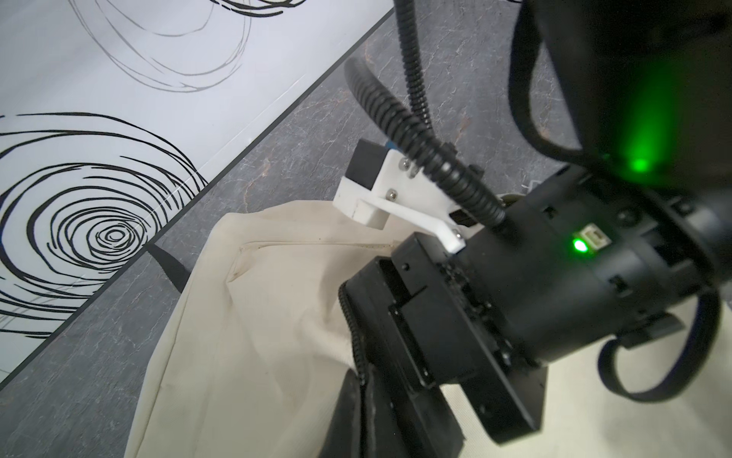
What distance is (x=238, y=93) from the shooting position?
42.0cm

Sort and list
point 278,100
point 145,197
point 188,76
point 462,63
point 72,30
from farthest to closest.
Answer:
point 278,100 > point 462,63 > point 145,197 > point 188,76 > point 72,30

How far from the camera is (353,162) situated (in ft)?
0.51

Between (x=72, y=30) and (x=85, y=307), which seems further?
(x=85, y=307)

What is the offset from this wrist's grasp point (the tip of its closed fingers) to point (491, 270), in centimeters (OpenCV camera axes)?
(5.0, -3.7, 0.4)

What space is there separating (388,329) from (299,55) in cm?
51.0

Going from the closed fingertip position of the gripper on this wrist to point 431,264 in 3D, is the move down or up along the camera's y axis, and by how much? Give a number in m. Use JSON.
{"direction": "up", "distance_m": 0.040}

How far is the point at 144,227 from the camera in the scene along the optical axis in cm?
40.9

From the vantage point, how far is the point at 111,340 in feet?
1.08

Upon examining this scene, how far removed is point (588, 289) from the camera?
8.2 cm

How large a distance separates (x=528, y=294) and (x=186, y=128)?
477 mm

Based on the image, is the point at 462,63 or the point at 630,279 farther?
the point at 462,63

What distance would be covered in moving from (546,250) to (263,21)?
19.36 inches

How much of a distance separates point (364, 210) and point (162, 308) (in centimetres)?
33.7

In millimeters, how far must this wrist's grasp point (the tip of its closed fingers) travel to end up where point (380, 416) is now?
27

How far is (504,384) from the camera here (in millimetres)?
73

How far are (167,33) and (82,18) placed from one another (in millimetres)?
77

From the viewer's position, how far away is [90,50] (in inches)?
11.40

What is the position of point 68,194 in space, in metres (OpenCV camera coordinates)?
(-0.382, -0.045, 0.331)

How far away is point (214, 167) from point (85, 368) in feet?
1.00

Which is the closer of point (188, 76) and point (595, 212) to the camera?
point (595, 212)

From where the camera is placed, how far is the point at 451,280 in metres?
0.09

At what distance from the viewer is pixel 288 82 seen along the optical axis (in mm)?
472

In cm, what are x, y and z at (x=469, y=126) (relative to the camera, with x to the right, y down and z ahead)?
(15.1, -14.1, 36.4)

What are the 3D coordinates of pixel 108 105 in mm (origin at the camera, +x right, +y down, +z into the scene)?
(-319, -149, 320)

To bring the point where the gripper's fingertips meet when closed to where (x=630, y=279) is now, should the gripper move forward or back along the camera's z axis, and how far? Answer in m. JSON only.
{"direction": "back", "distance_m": 0.018}

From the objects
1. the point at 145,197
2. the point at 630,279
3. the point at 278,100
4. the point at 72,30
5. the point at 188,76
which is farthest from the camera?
the point at 278,100
